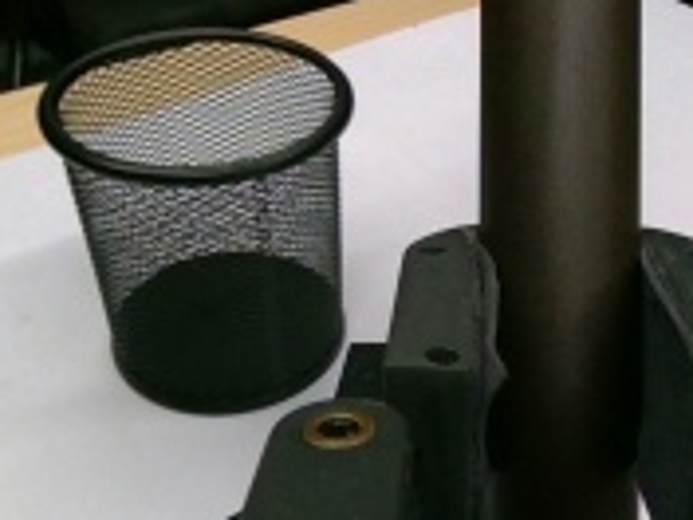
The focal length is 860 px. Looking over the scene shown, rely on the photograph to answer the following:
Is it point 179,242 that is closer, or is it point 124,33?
point 179,242

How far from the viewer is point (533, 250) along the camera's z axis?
83mm

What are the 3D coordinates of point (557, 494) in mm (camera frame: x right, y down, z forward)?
(22, 24, 85)

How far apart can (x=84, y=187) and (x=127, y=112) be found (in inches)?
1.88

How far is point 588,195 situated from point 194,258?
0.19m

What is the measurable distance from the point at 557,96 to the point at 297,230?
18.8 cm

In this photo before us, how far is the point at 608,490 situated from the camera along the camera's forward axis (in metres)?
0.09

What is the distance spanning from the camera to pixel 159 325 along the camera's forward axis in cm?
28.1

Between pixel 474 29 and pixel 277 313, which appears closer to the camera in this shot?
pixel 277 313

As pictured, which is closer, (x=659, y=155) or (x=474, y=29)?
(x=659, y=155)

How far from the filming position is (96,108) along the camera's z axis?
28.7cm

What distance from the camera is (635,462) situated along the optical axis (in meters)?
0.09

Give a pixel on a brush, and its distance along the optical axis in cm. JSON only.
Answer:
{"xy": [561, 128], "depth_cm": 8.2}

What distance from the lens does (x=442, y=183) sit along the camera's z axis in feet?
1.33

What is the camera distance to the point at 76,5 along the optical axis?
3.582 feet

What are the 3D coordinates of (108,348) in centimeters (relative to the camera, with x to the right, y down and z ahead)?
(-8.4, 3.2, 32.7)

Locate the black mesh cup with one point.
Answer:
(202, 226)

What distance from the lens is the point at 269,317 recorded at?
280mm

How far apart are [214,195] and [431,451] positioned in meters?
0.18
